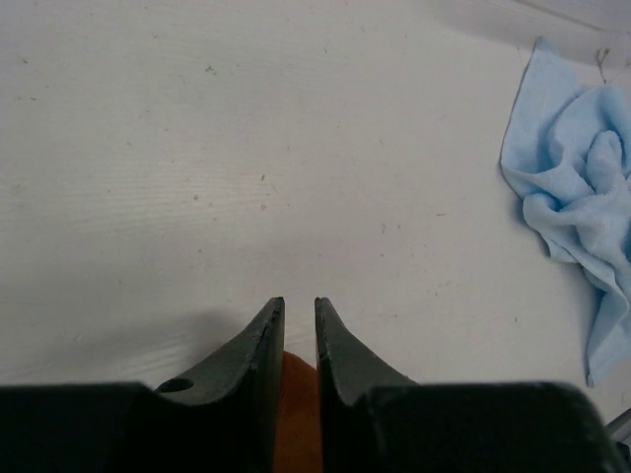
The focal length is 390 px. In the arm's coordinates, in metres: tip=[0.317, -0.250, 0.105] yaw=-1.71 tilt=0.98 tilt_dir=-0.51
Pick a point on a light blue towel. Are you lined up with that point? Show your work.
Light blue towel: pixel (566, 152)
Going straight down, the gripper lands at: (230, 286)
Gap right in the image ≈ 0.297 m
Gap up in the image ≈ 0.113 m
Image right, in the arm's axes = (cos(yaw), sin(yaw)) = (cos(-1.71), sin(-1.71)) = (-0.139, -0.990)
Image up, in the arm's axes = (-sin(yaw), cos(yaw)) = (0.990, -0.139)
Move = gap right × image right + gap up × image up = 0.297 × (-0.139, -0.990) + 0.113 × (0.990, -0.139) = (0.071, -0.310) m
New position = tip + move = (0.317, -0.250) + (0.071, -0.310) = (0.388, -0.560) m
Distance to move = √(0.071² + (-0.310)²) = 0.318 m
Lined up (within 0.02 m)? 0.318 ≥ 0.02, so no
